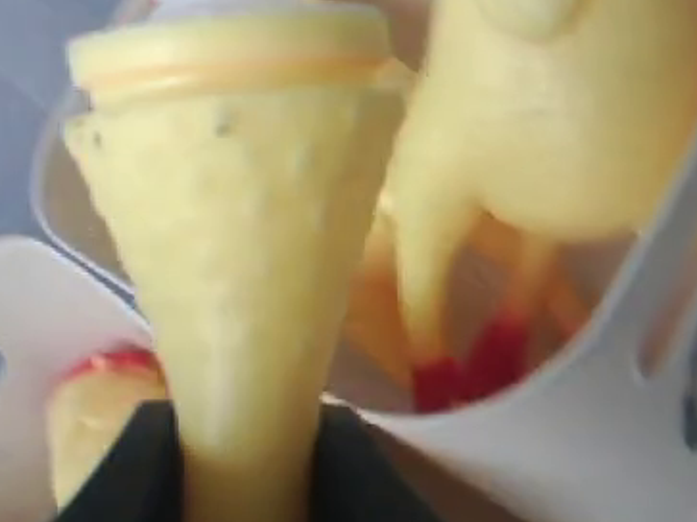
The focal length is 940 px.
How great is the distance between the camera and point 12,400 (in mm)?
400

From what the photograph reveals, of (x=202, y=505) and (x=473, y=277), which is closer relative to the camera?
(x=202, y=505)

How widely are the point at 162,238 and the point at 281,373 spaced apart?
0.019 metres

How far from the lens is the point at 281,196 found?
0.095 meters

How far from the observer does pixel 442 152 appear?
0.270 metres

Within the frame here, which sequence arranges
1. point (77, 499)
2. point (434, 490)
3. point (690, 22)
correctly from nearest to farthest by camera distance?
point (77, 499) < point (690, 22) < point (434, 490)

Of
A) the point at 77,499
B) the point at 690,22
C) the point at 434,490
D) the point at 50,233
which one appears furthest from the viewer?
the point at 434,490

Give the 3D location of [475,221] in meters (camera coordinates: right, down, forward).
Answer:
(0.038, -0.012, 0.293)

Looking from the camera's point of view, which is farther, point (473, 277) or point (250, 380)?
point (473, 277)

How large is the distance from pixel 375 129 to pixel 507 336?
270 mm

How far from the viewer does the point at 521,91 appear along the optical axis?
247 millimetres

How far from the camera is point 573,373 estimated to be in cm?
23.2

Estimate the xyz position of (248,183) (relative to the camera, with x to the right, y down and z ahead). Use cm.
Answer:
(-1.0, -0.8, 9.3)

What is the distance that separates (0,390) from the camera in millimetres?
395

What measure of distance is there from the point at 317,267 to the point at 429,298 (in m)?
0.213

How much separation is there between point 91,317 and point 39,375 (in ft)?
0.147

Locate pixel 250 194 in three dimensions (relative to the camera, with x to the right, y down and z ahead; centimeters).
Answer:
(-1.0, -0.7, 9.4)

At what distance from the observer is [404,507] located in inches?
3.63

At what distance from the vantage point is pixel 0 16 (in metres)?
0.516

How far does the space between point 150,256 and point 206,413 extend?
18mm

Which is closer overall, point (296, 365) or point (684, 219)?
point (296, 365)

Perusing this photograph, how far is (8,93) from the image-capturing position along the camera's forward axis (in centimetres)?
53.9

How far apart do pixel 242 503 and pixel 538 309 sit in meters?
0.268
